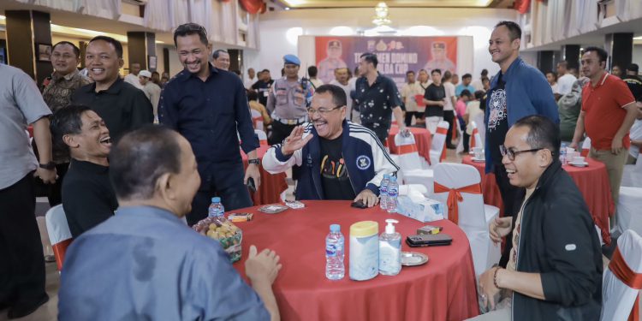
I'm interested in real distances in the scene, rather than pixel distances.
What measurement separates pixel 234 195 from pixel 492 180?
7.11 feet

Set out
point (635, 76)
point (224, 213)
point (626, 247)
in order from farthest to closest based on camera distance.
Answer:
point (635, 76), point (224, 213), point (626, 247)

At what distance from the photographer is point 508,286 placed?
1579mm

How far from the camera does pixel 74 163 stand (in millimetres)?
1961

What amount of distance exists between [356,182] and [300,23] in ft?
51.2

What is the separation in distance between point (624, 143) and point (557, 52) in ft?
43.9

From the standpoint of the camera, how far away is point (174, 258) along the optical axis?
3.32 ft

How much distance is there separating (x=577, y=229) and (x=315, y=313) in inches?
32.5

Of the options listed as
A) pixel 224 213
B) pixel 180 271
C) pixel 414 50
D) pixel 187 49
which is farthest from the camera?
pixel 414 50

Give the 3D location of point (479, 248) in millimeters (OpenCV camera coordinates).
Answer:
(1062, 590, 3287)

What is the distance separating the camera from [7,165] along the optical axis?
2.76 metres

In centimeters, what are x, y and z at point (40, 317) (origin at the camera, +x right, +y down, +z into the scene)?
(-165, 92, 290)

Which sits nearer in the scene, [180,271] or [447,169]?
[180,271]

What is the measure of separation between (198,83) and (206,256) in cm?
205

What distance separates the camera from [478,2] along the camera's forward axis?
1764cm

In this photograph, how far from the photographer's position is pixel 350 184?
108 inches

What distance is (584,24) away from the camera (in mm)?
10531

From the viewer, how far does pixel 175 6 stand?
37.6 feet

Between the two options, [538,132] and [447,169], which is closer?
[538,132]

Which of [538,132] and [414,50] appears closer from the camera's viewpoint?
[538,132]

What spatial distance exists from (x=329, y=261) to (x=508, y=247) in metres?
0.93

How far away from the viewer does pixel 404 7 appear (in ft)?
58.7

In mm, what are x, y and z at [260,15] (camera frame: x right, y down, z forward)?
(-2182, -5230, 17766)
